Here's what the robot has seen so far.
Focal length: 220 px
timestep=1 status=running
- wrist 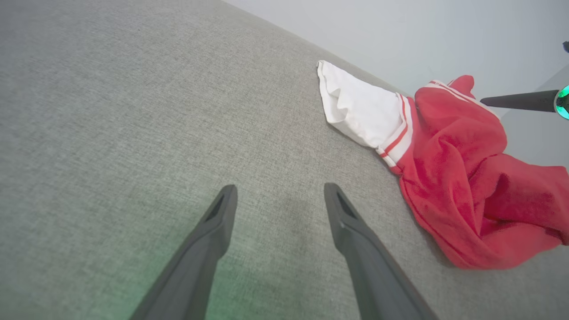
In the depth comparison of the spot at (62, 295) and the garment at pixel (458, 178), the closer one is the spot at (62, 295).
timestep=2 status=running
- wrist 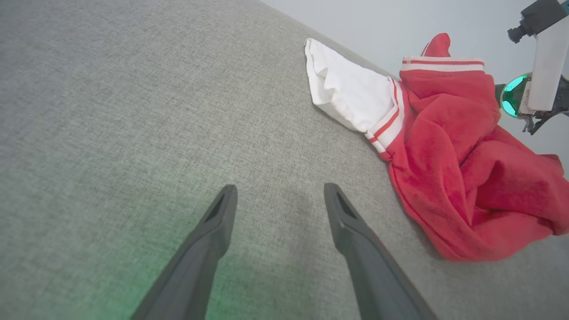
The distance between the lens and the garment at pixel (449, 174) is 136 mm.
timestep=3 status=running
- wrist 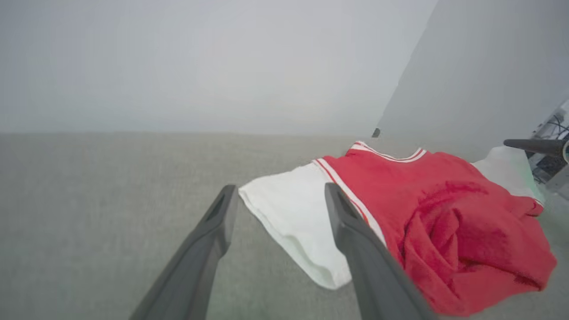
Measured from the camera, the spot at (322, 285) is 162 mm away.
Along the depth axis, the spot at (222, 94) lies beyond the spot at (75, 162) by 275 mm.
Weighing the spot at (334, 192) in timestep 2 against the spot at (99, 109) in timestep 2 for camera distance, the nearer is the spot at (334, 192) in timestep 2.
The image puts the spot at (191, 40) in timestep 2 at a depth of 177 mm.
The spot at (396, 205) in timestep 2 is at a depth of 153 mm.
